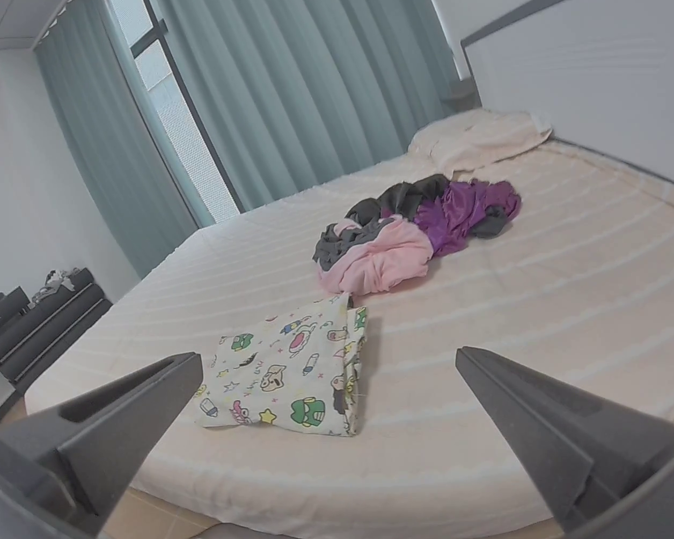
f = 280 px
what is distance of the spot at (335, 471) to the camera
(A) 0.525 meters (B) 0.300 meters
(B) 0.300 meters
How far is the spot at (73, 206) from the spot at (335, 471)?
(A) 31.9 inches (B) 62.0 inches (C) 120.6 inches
(C) 120.6 inches
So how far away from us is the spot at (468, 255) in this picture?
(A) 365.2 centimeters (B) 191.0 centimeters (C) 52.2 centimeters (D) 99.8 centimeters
(C) 52.2 centimeters
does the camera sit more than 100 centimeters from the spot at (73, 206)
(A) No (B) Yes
(B) Yes
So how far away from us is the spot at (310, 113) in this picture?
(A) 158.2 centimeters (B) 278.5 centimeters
(A) 158.2 centimeters
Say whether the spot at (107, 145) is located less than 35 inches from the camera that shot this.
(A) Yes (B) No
(B) No
